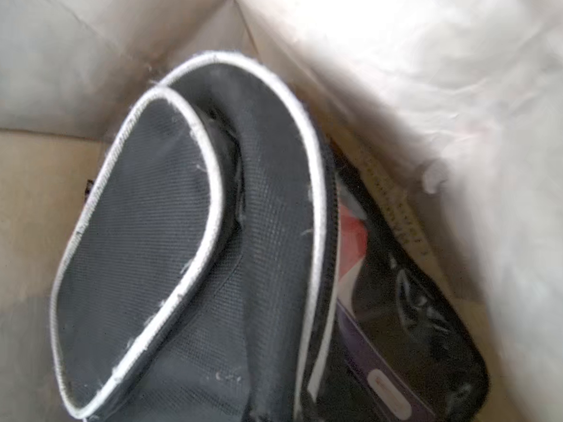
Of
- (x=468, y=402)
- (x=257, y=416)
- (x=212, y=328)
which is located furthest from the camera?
(x=468, y=402)

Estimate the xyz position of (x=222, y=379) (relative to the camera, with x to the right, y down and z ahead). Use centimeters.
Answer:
(-1.9, 5.0, 10.1)

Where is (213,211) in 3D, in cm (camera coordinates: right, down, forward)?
(-2.1, 0.0, 9.7)

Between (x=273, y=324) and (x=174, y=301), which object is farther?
(x=174, y=301)

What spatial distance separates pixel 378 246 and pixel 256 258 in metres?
0.17

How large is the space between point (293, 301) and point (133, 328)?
0.232 feet

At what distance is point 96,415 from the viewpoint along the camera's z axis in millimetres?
135

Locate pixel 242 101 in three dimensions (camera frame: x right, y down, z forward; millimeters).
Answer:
(-13, -35, 110)

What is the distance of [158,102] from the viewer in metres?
0.12

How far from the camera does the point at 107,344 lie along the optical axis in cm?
13.1

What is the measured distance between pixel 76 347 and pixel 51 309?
34 millimetres

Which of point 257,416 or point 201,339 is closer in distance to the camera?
point 257,416

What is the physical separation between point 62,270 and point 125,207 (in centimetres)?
7.0

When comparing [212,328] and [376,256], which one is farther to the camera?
[376,256]

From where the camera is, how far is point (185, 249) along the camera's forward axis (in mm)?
105

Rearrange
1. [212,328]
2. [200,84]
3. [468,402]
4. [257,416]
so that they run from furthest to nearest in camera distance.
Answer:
[468,402], [200,84], [212,328], [257,416]

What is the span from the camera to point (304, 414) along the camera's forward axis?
0.08 meters

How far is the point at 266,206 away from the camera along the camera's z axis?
93 mm

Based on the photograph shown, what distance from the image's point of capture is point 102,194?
151mm

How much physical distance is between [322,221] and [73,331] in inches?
5.62

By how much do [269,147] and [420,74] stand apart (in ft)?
0.16

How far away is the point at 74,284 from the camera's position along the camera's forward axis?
0.529 ft

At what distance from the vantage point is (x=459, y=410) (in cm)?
21.3
